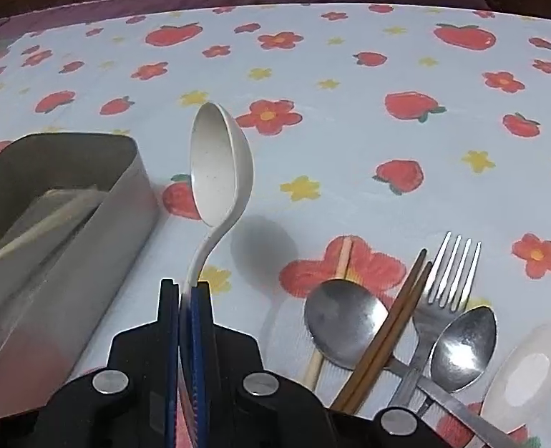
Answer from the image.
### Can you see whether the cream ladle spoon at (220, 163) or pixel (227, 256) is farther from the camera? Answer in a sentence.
From the camera's viewpoint, the farther of the cream ladle spoon at (220, 163) and pixel (227, 256) is pixel (227, 256).

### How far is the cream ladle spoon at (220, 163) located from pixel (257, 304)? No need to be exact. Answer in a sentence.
The 3D distance between the cream ladle spoon at (220, 163) and pixel (257, 304) comes to 4 in.

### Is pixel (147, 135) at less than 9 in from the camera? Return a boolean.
False

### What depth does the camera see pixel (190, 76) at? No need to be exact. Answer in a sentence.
From where the picture was taken, pixel (190, 76) is about 18 in away.

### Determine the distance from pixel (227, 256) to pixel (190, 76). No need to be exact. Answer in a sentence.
Measured in 3D, the distance from pixel (227, 256) to pixel (190, 76) is 10 in.

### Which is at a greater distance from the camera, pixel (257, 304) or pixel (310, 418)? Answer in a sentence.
Checking pixel (257, 304) against pixel (310, 418), the farther from the camera turns out to be pixel (257, 304).

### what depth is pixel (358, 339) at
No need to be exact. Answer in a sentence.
From where the picture was taken, pixel (358, 339) is about 8 in away.

